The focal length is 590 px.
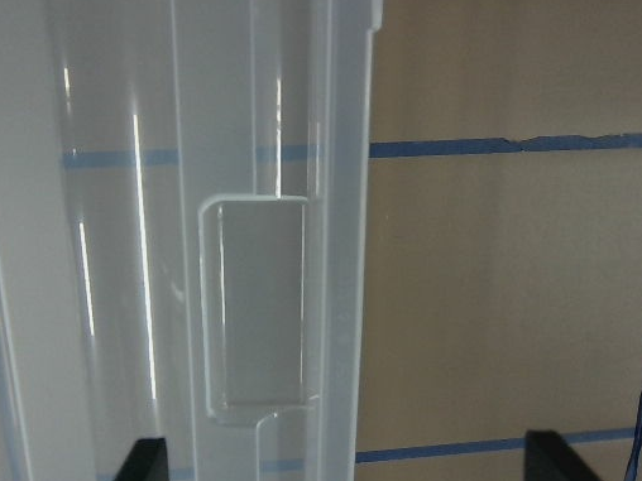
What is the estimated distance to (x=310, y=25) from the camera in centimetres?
35.8

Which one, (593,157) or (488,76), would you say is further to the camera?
(593,157)

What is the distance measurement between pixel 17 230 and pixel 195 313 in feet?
0.42

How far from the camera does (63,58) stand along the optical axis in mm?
343

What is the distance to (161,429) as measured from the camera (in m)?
0.43

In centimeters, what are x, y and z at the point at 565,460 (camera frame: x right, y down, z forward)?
(5.3, 4.8, 13.0)

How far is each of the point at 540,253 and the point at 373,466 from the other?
0.21m

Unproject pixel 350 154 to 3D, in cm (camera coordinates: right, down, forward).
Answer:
(1.0, -2.9, 19.5)

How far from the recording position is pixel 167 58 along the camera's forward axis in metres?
0.35

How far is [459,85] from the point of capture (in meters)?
0.38

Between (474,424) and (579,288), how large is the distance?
0.13m

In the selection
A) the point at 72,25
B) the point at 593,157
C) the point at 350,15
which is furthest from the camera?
the point at 593,157

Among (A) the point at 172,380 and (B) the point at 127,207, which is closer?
(B) the point at 127,207

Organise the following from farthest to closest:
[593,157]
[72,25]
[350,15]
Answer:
[593,157] → [72,25] → [350,15]

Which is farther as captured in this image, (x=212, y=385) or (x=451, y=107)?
(x=212, y=385)

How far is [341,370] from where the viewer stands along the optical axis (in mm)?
224

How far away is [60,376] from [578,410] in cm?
39.5

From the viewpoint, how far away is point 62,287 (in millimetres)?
385

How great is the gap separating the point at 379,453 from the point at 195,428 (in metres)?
0.14

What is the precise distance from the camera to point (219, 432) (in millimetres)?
436

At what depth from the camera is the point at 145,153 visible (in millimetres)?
367

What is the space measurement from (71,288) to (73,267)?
1.5 cm

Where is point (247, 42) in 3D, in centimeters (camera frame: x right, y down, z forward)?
(-4.5, -12.1, 35.5)
